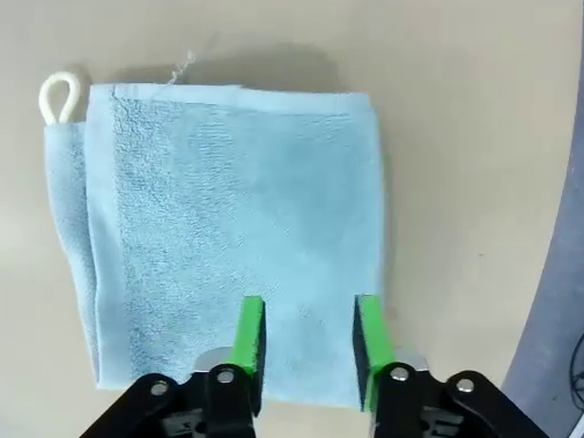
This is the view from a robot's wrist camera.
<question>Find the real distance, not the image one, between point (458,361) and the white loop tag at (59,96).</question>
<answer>~11.2 inches</answer>
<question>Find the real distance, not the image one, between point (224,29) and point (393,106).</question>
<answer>~3.5 inches</answer>
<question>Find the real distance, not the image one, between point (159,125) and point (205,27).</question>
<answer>~2.1 inches</answer>
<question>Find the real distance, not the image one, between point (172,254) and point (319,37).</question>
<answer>~5.1 inches</answer>
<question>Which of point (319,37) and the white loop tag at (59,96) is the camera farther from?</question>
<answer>the white loop tag at (59,96)</answer>
